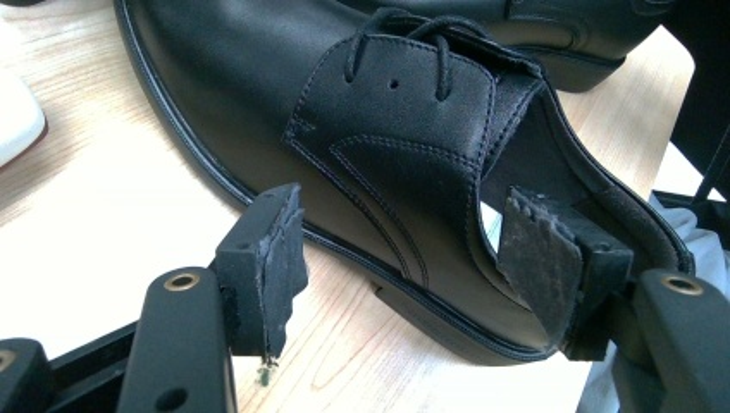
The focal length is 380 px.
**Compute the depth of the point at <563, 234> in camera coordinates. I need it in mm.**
~79 millimeters

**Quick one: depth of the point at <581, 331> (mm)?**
~75 millimeters

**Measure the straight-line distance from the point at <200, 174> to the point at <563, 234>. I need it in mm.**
~161 millimeters

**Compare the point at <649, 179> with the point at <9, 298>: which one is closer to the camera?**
The point at <9, 298>

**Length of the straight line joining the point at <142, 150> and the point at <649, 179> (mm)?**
~373 millimeters

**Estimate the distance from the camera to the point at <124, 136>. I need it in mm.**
~176 millimeters

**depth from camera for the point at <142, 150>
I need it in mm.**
~176 millimeters

